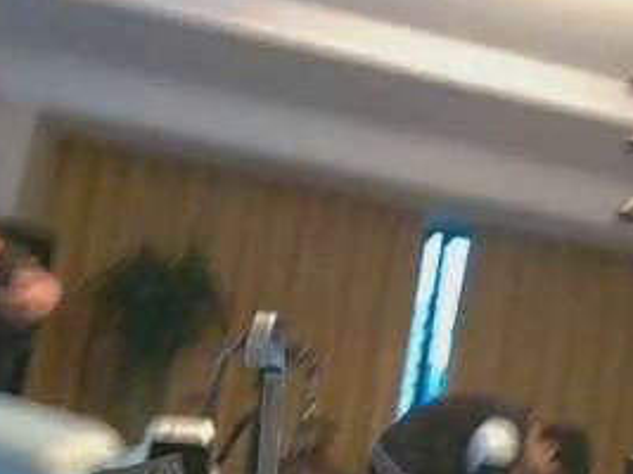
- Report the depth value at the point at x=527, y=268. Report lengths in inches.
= 217.9
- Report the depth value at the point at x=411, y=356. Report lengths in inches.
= 208.6
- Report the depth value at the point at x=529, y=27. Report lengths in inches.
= 140.2
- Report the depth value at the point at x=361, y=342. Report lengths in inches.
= 206.5
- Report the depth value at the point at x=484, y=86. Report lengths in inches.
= 152.2
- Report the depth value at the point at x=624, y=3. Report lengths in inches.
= 127.0
